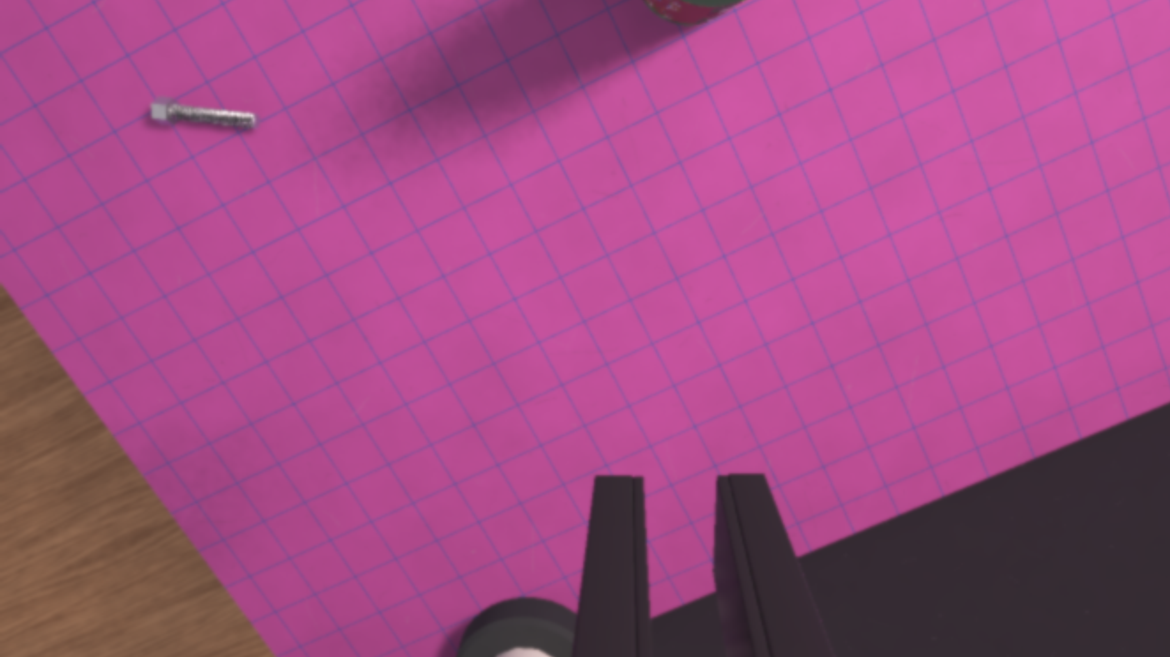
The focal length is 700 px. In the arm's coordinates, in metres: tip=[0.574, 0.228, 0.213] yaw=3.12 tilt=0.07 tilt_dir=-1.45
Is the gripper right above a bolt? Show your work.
Bolt: pixel (205, 115)
Spot straight below the gripper: (645, 224)
Gap right in the image ≈ -0.226 m
Gap up in the image ≈ 0.061 m
Image right, in the arm's axes = (cos(yaw), sin(yaw)) = (cos(3.12), sin(3.12)) = (-1.000, 0.022)
Image up, in the arm's axes = (-sin(yaw), cos(yaw)) = (-0.022, -1.000)
Move = gap right · image right + gap up · image up = -0.226 · (-1.000, 0.022) + 0.061 · (-0.022, -1.000) = (0.225, -0.066) m
Goal = tip + move = (0.574, 0.228) + (0.225, -0.066) = (0.799, 0.162) m
Length of the move = √(0.225² + (-0.066)²) = 0.234 m
Lined up (within 0.02 m)? 0.234 ≥ 0.02, so no
